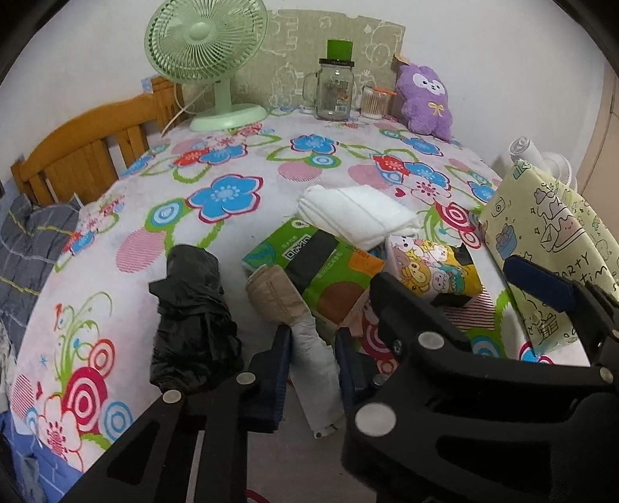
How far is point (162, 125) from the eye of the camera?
1.621ft

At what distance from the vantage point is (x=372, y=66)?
47.7cm

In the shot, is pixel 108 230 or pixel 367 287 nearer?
pixel 367 287

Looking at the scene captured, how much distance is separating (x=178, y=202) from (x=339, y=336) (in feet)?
0.736

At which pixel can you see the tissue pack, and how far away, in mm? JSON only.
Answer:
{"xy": [308, 262], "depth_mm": 141}

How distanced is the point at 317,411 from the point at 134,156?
782 millimetres

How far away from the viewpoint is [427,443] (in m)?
0.032

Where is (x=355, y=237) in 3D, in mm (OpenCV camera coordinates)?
(32, -10, 165)

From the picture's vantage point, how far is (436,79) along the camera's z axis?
43.7 centimetres

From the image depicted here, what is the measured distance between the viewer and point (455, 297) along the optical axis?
5.78 inches

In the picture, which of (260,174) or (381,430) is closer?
(381,430)

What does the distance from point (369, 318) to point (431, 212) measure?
15.7 cm

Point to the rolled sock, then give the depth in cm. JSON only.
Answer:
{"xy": [308, 341], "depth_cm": 10.9}

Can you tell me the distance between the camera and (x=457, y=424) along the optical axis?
34mm

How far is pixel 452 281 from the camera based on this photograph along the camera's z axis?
14.5 cm

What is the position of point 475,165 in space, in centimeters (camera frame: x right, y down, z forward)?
(32.9, -17.9, 38.2)

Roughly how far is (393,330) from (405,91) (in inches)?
23.32

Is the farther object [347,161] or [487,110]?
[487,110]

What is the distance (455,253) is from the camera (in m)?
0.166
